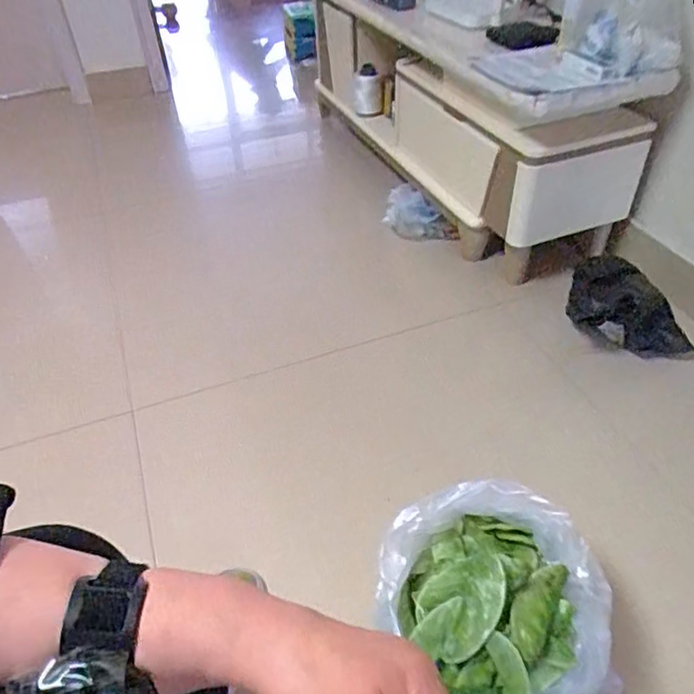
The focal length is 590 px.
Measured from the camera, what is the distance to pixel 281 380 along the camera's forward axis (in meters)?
1.252

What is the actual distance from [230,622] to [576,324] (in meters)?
1.034

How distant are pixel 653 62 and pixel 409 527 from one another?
905 millimetres

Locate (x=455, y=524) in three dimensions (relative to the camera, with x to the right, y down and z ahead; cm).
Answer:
(13.9, 22.7, 75.4)

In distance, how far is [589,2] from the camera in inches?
39.64

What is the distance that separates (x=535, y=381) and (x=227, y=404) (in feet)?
2.112

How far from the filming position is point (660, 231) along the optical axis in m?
1.247

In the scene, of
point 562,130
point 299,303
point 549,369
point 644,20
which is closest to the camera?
point 644,20

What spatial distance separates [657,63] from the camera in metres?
1.030

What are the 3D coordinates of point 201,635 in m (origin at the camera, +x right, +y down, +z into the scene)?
(-0.074, 0.147, 0.300)

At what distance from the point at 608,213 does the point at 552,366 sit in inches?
13.40

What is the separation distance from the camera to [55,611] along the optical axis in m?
0.304

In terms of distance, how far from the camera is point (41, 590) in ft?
1.007

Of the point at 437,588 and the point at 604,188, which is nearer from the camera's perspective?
the point at 437,588

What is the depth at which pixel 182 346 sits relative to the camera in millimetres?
1655

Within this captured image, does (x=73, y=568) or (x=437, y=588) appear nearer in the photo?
(x=73, y=568)

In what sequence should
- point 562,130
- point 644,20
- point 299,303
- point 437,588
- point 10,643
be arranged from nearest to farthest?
1. point 10,643
2. point 437,588
3. point 644,20
4. point 562,130
5. point 299,303

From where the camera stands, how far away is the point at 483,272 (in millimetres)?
1389

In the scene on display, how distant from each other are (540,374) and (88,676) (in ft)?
3.496

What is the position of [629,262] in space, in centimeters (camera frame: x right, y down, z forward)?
(54.8, -16.4, 113.8)

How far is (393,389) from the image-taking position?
4.210 ft

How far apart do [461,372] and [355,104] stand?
32.51 inches
